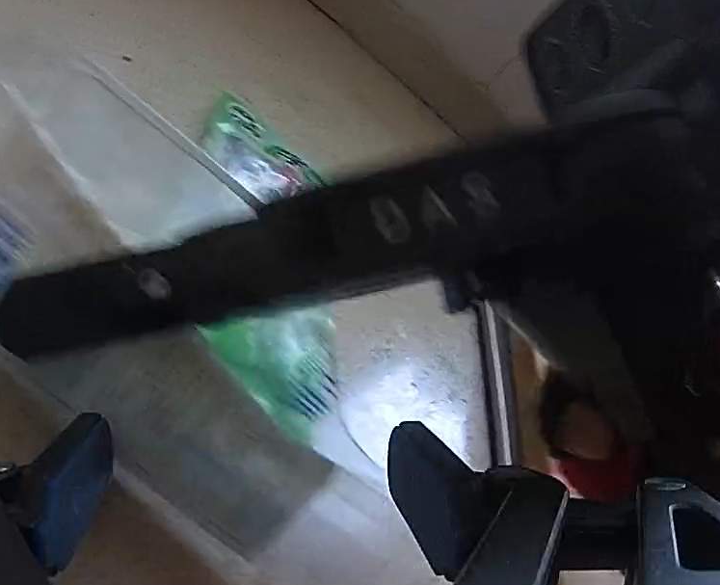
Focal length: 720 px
So how far away from us is point 425,380 in this picture? Tell me briefly.

Estimated at 29.8 cm.

What's the camera's distance to point 346,234? Tell me briefly.

Around 12.4 cm.

how far between point 425,380 and point 470,217
Tell me briefly.

Estimated: 18.0 cm.

In terms of depth, which comes first from the camera: point 339,13 or point 470,217? Answer in a sentence.

I'd say point 470,217.

Camera distance of point 226,438? Answer in a sentence.

Its depth is about 15.5 cm.

Estimate the distance that separates point 339,13 and point 226,438. Tell me briefly.

~41.8 cm

Quick sanity check: point 369,193 more than 10 cm out from the camera? Yes or no?

Yes

In this image, is point 14,340 over 6.8 cm away from the camera? Yes or no?

Yes

